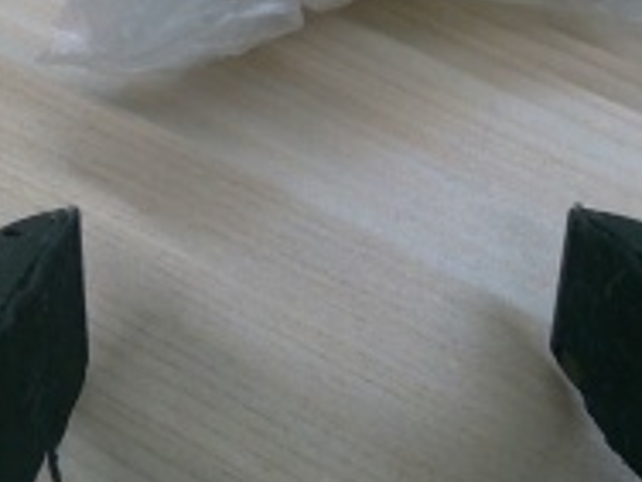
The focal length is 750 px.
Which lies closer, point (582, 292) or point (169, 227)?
point (582, 292)

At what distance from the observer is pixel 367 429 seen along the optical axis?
0.358 ft

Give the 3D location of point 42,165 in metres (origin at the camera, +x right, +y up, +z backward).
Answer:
(-0.047, 0.013, -0.121)

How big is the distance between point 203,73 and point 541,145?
59mm

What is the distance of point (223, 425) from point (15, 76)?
72 millimetres

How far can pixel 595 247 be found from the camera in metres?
0.087

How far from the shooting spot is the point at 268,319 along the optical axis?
11.4cm

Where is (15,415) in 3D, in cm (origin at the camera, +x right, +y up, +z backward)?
(-2.9, -1.6, -6.8)

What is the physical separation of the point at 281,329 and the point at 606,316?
1.84 inches

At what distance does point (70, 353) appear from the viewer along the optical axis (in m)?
0.085

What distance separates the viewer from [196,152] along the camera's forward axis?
124mm

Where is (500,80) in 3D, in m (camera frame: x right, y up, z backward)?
(0.031, 0.028, -0.133)

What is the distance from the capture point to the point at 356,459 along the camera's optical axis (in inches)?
4.22

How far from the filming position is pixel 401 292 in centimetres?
11.7

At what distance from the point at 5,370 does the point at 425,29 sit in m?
0.099

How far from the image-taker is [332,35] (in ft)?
0.441

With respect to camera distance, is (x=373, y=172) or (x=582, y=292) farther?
(x=373, y=172)

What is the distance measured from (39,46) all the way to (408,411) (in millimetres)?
90

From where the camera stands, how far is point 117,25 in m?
0.100

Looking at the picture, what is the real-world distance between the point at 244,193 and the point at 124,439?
0.139 feet

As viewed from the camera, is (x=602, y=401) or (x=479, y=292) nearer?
(x=602, y=401)
